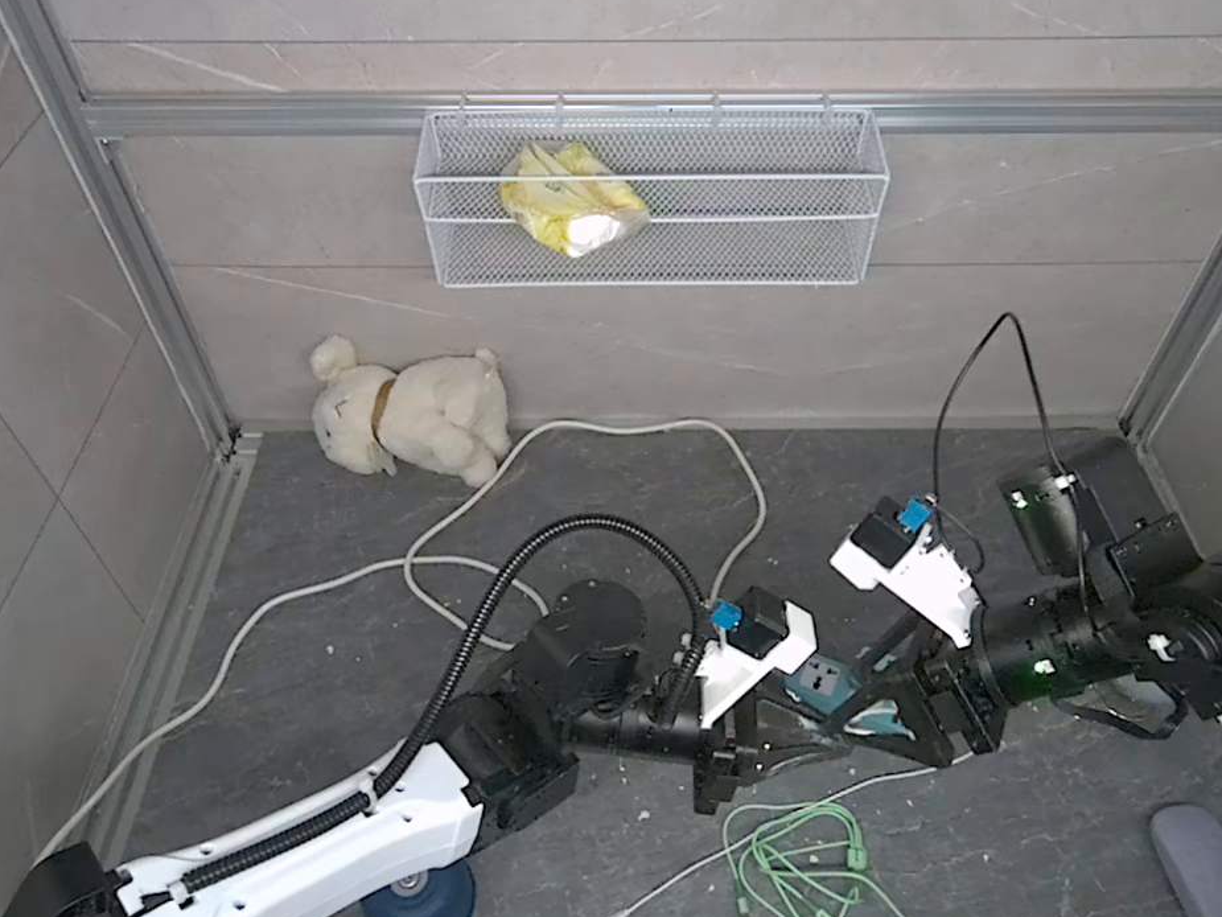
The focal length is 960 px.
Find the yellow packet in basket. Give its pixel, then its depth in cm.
(562, 190), 87.1 cm
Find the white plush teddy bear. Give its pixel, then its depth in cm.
(444, 412), 111.2 cm
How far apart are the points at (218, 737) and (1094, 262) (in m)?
1.077
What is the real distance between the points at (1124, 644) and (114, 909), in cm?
49.8
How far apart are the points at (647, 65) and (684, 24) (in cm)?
4.9
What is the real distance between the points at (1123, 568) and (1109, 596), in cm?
1.6
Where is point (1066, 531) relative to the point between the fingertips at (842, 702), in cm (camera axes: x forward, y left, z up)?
-12.3, -9.2, 11.5
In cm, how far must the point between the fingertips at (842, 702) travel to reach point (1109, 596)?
19.8
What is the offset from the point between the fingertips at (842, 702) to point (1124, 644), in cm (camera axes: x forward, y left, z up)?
-15.6, -10.6, 6.0
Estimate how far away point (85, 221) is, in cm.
98.6
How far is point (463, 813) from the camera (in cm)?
53.2
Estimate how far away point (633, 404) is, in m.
1.240
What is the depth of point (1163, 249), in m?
1.070
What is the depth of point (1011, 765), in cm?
94.5
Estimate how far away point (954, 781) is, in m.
0.932
